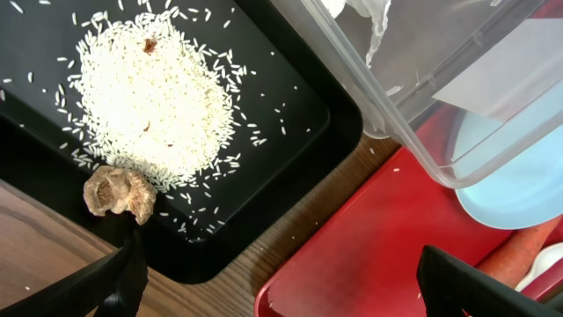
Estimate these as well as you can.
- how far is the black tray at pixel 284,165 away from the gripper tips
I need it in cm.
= 14.6
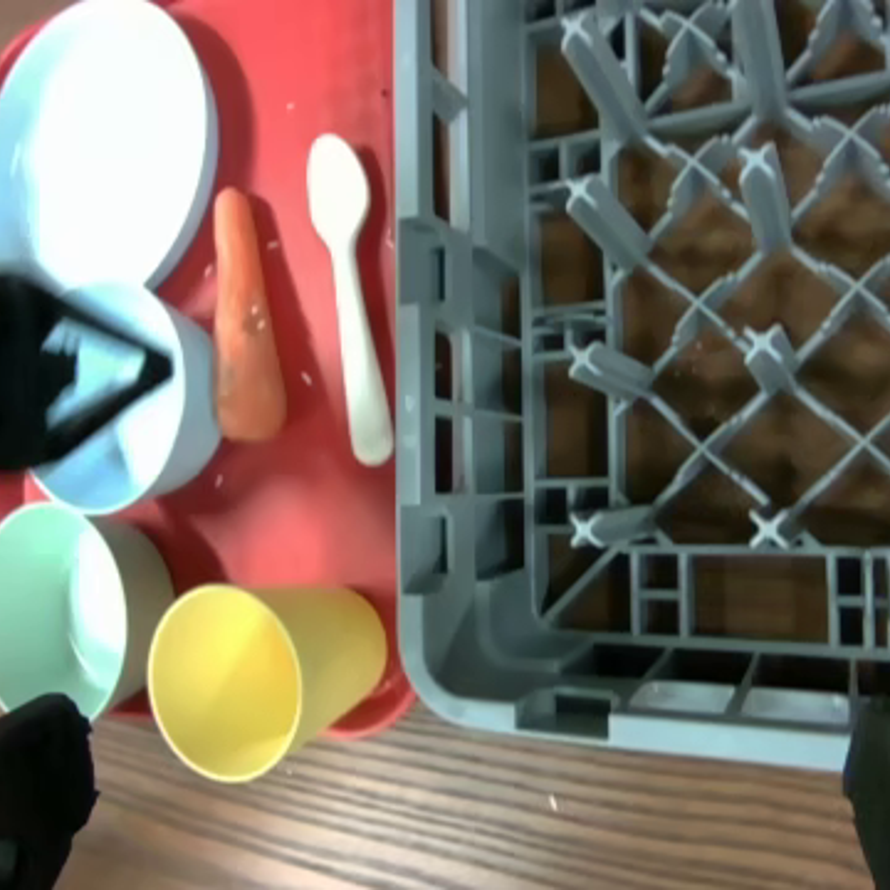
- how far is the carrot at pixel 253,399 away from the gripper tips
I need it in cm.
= 30.8
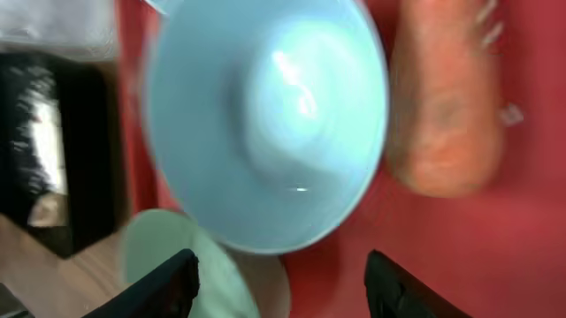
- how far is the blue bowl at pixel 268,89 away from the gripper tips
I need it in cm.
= 9.4
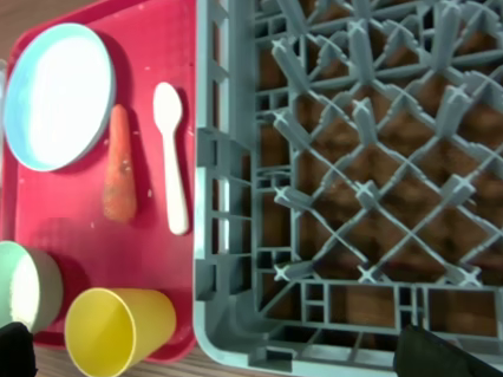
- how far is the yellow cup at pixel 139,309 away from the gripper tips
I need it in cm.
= 24.6
